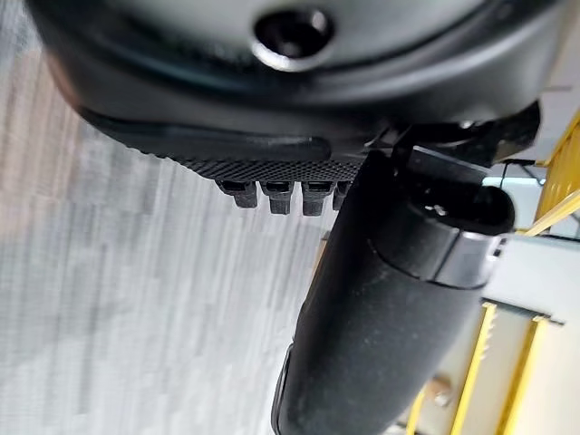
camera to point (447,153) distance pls 62 millimetres
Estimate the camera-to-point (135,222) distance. 665 millimetres
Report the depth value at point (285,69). 46 millimetres
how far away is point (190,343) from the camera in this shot 941 millimetres
